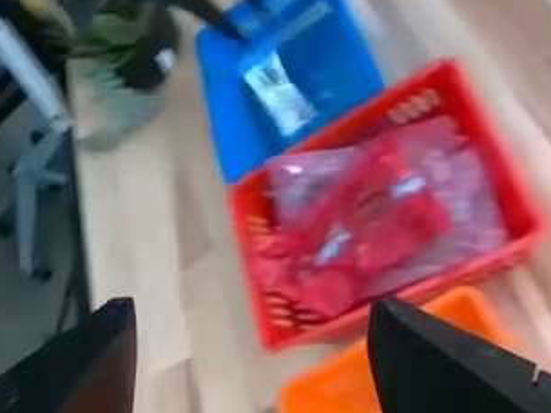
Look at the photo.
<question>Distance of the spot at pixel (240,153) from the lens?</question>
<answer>About 41.1 centimeters</answer>
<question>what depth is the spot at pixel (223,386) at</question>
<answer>About 39.6 centimeters</answer>
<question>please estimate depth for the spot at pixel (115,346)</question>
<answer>About 8.2 centimeters</answer>
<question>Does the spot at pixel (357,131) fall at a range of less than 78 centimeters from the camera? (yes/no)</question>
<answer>Yes</answer>
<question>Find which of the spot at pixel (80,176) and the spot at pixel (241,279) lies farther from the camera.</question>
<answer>The spot at pixel (80,176)</answer>
